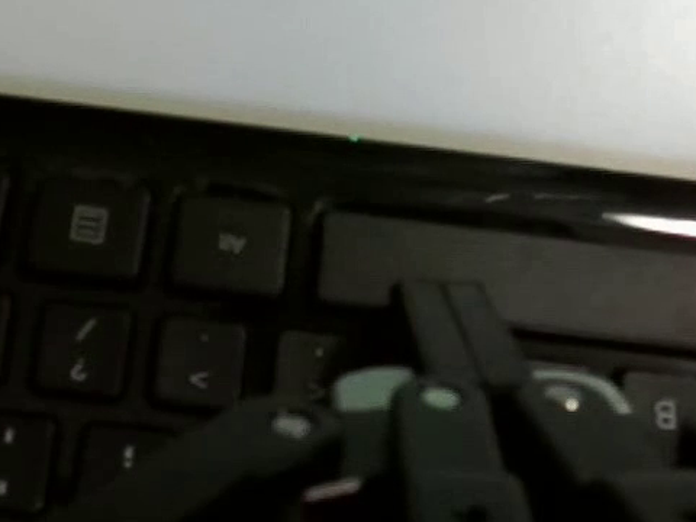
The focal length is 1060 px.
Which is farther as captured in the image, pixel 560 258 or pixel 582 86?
pixel 582 86

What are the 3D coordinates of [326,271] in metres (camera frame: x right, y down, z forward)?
(-0.004, 0.002, 0.177)

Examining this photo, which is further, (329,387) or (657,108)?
(657,108)

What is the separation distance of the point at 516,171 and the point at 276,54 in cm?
5.1

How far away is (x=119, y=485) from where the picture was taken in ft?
0.35

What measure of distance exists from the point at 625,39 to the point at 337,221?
0.246 feet

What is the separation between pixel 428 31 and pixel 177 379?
3.40 inches

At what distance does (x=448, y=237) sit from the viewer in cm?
18.2

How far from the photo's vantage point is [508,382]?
0.453ft

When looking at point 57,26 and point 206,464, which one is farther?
point 57,26

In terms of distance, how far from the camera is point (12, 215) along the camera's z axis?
173 millimetres

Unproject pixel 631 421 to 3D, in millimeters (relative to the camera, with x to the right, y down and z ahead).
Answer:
(33, 19, 128)

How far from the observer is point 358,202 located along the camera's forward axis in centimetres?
18.3

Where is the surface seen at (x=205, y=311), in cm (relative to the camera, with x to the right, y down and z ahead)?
(-2.4, 0.8, 17.4)

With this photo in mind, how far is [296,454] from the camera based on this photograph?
116mm

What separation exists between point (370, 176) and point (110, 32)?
0.191ft

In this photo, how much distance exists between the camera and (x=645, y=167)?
20.9 centimetres

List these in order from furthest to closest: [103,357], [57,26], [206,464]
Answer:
[57,26], [103,357], [206,464]

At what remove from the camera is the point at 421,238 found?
18.1cm

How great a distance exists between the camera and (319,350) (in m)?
0.17

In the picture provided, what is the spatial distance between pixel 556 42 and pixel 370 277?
0.07 metres

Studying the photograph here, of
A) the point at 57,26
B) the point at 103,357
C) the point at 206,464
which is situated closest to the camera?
the point at 206,464

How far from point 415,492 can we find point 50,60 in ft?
0.42
